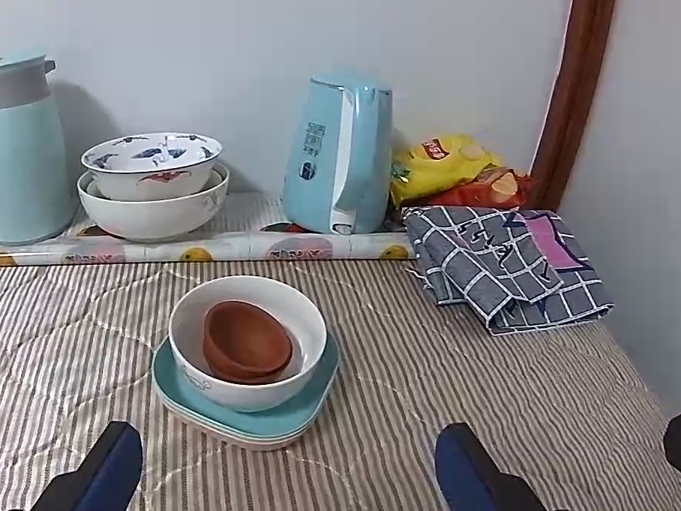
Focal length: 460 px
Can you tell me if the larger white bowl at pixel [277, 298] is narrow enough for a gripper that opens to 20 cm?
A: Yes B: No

A

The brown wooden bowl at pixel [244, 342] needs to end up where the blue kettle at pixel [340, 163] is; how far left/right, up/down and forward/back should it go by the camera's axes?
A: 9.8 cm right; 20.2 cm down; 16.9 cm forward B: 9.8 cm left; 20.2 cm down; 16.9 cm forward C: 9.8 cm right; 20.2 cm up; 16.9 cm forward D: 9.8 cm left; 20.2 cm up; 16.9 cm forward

C

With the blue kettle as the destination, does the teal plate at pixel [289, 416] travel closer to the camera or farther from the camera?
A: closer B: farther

B

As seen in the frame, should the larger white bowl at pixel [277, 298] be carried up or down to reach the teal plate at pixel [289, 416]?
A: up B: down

B

